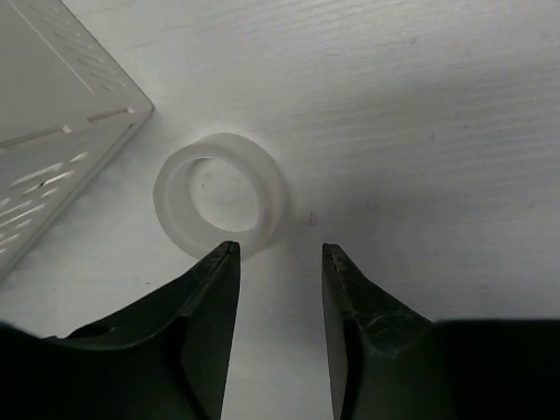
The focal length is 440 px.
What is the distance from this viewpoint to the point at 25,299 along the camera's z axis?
251 millimetres

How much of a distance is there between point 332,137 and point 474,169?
0.054 metres

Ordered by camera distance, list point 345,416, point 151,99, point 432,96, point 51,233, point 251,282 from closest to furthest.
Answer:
point 345,416, point 432,96, point 151,99, point 251,282, point 51,233

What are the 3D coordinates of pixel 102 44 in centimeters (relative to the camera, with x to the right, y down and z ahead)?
(-7.3, -6.8, 18.0)

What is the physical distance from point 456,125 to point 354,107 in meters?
0.038

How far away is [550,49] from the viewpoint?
13.9 cm

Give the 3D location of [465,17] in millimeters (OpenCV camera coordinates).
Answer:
(62, -64, 142)

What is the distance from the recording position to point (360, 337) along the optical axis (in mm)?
70

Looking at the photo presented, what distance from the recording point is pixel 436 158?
6.37 inches

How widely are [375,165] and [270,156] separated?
0.139 feet

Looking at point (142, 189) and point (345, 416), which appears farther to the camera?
point (142, 189)

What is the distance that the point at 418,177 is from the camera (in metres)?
0.166

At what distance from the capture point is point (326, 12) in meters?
0.153

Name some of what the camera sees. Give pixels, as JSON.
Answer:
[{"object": "white ring", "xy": [216, 194]}]

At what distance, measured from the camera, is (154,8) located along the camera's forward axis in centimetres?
16.9

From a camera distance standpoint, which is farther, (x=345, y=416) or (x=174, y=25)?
(x=174, y=25)

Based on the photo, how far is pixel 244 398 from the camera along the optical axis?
0.770 ft

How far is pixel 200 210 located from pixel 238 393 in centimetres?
10.6
